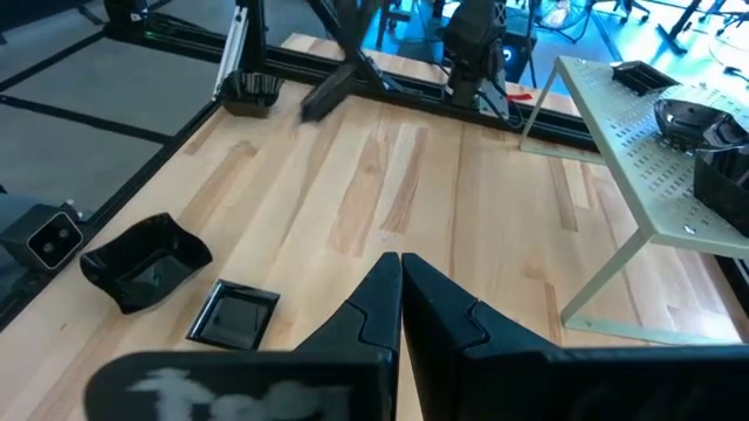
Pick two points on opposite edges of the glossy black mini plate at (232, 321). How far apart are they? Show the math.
Physical size ≈ 6.1 cm
Opposite edges: (201, 308), (267, 325)
Size in the image = √((267 − 201)² + (325 − 308)²) = 68 px
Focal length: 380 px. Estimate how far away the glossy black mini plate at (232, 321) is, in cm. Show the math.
Distance from the camera = focal length × physical size / size in the image = 380 × 6.1 / 68 = 34.1 cm
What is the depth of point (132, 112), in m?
1.88
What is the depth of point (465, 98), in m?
0.63
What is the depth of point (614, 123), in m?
0.40
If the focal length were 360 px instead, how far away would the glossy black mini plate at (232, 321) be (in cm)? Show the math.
Distance from the camera = focal length × physical size / size in the image = 360 × 6.1 / 68 = 32.3 cm
